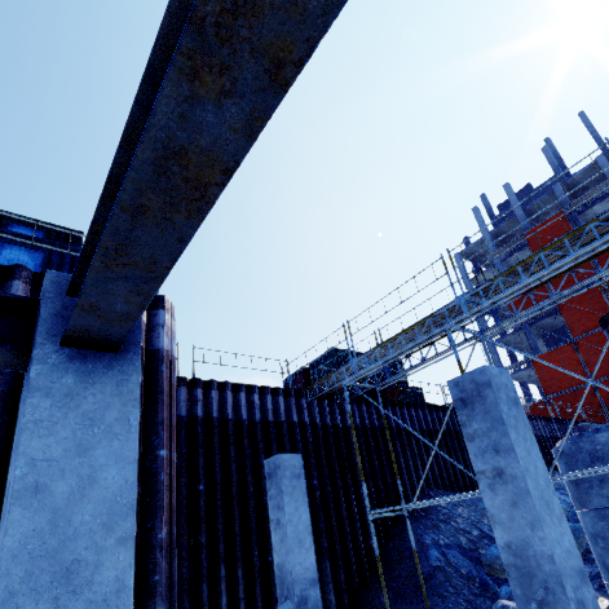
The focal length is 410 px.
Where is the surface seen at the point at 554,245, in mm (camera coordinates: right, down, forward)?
(5215, -1191, 8965)

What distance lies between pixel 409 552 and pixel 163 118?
50.9 feet

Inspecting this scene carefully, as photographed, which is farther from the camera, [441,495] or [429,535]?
[441,495]

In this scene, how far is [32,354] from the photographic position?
2328mm

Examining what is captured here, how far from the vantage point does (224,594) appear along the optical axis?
389 inches

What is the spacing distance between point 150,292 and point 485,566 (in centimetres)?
1433

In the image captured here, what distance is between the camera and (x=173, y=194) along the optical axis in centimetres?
159

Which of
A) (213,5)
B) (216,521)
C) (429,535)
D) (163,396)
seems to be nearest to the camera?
(213,5)

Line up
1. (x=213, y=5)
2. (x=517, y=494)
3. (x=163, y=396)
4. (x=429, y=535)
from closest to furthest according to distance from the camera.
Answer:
(x=213, y=5) → (x=517, y=494) → (x=163, y=396) → (x=429, y=535)

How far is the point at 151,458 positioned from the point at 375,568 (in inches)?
386

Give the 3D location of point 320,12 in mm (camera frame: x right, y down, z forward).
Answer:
(38, -758, 1160)

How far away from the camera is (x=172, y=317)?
28.6 ft

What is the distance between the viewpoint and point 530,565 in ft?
14.6

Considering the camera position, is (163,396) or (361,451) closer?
(163,396)

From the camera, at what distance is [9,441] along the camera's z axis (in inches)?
231

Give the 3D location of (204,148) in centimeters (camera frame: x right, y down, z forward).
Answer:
(-34, -52, 145)

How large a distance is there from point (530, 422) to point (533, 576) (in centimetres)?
2253

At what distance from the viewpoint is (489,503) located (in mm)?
4959

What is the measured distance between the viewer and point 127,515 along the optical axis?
2.17m

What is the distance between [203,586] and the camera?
9.69m

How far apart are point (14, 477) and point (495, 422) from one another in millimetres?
5028

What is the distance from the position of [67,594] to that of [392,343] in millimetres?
11177

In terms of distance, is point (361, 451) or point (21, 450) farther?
point (361, 451)
